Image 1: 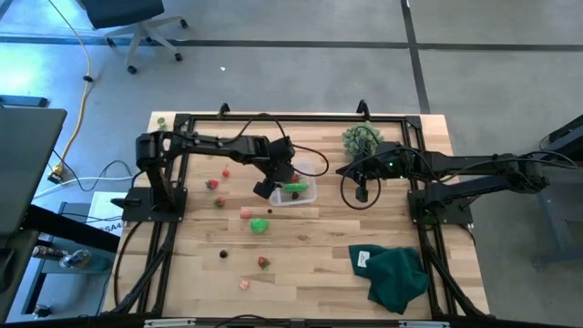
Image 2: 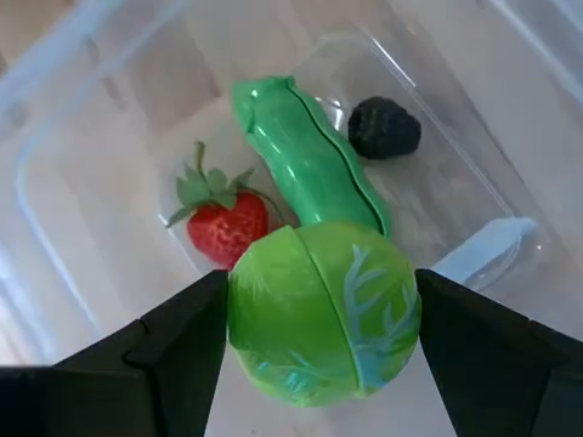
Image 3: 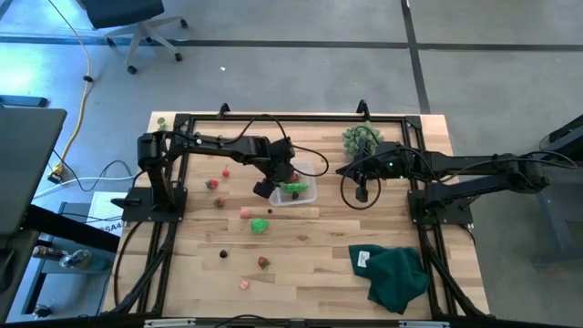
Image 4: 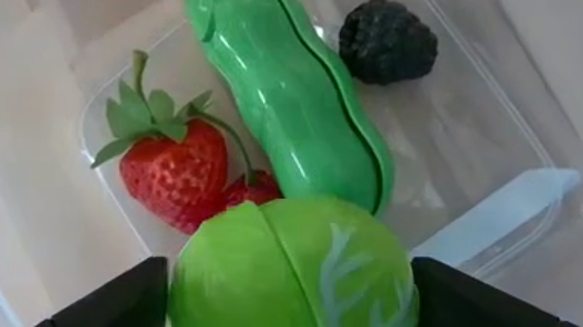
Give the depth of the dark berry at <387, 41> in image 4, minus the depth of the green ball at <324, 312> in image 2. 4.3 centimeters
